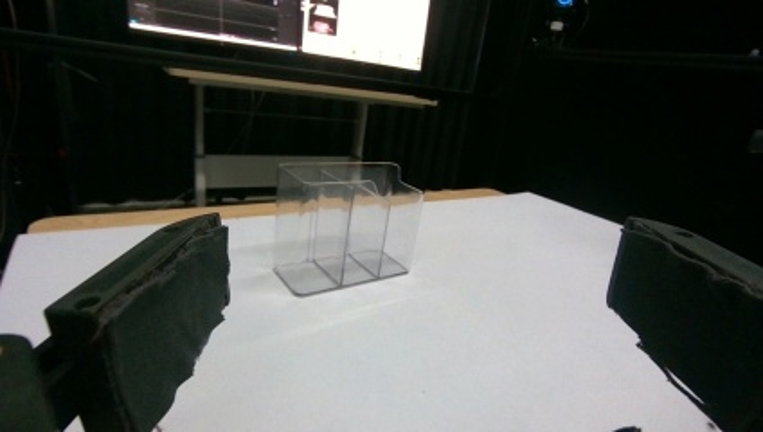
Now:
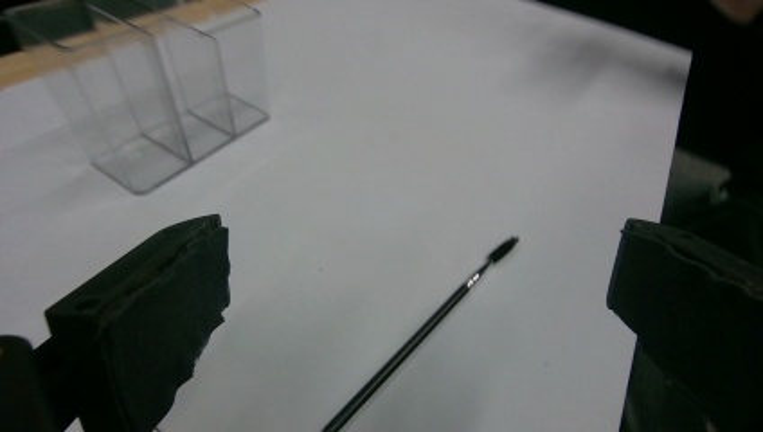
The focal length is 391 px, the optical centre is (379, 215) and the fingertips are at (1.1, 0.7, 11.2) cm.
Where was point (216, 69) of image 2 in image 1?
[381, 234]
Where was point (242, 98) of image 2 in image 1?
[390, 256]
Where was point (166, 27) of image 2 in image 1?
[362, 198]
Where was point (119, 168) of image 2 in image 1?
[290, 276]
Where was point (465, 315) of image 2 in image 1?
out of view
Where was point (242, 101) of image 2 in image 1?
[390, 258]
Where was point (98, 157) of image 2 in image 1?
[279, 266]
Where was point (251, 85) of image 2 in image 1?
[400, 249]
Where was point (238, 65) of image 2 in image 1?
[397, 231]
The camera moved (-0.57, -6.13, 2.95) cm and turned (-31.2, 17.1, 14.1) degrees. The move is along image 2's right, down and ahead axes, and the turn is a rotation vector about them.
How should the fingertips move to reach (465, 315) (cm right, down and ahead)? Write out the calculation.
Match in image 1: out of view, so can't triangulate
Depth by eye ≈ 22.4 cm
Right of the camera = (x - centre x) · depth / focal length = (465 - 379) · 22.4 / 391 = 4.9 cm
Down from the camera = (y - centre y) · depth / focal length = (315 - 215) · 22.4 / 391 = 5.7 cm
From the fingertips = (right, down, depth) - fingertips = (4.9, 5.7, 22.4) - (1.1, 0.7, 11.2) = (3.8, 5.0, 11.2) cm
Would closing now pinch that exact spot? no
